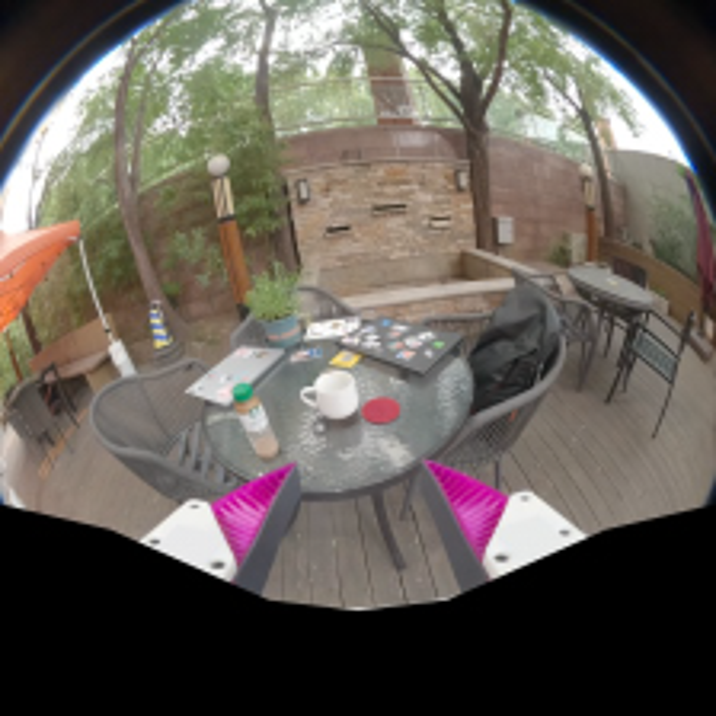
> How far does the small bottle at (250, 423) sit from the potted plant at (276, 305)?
54.8 cm
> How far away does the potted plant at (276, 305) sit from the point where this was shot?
94.5 cm
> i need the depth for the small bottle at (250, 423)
49.9 cm
